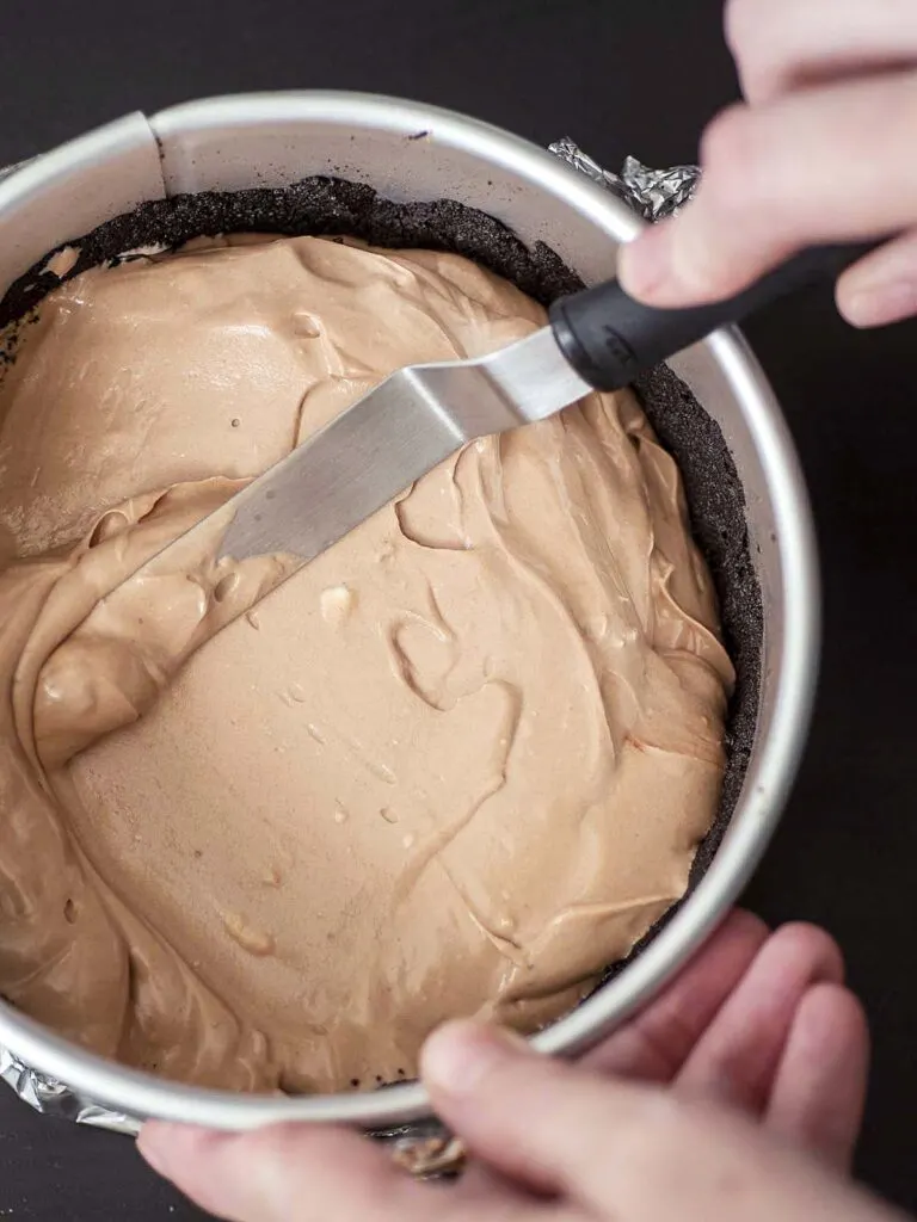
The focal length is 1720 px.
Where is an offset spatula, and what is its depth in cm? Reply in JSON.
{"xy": [462, 418], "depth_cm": 46.4}
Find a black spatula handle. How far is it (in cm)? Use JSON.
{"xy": [663, 334], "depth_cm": 40.8}
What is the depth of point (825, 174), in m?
0.348
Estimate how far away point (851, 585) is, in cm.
55.7
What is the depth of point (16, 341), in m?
0.498
